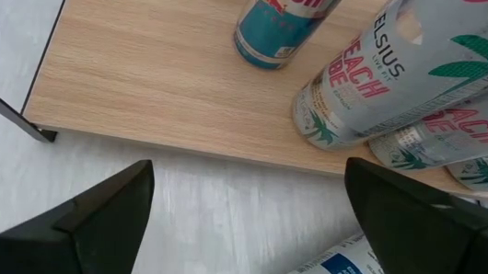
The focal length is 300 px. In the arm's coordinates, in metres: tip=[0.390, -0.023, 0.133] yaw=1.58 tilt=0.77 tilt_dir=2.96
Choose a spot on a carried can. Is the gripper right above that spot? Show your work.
Carried can: at (468, 131)
Going straight down, the gripper lands at: (200, 215)
Error right in the image: about 0.128 m
Error up in the image: about 0.034 m
Image right, in the arm's axes = (cos(yaw), sin(yaw)) = (cos(1.58), sin(1.58)) = (-0.009, 1.000)
Image up, in the arm's axes = (-sin(yaw), cos(yaw)) = (-1.000, -0.009)
Move = error right * image right + error up * image up = 0.128 * (-0.009, 1.000) + 0.034 * (-1.000, -0.009) = (-0.035, 0.128) m
Goal = tip + move = (0.390, -0.023) + (-0.035, 0.128) = (0.355, 0.105) m
Distance to move = sqrt((-0.035)^2 + 0.128^2) = 0.133 m
Lined up (within 0.02 m)? 0.133 >= 0.02, so no
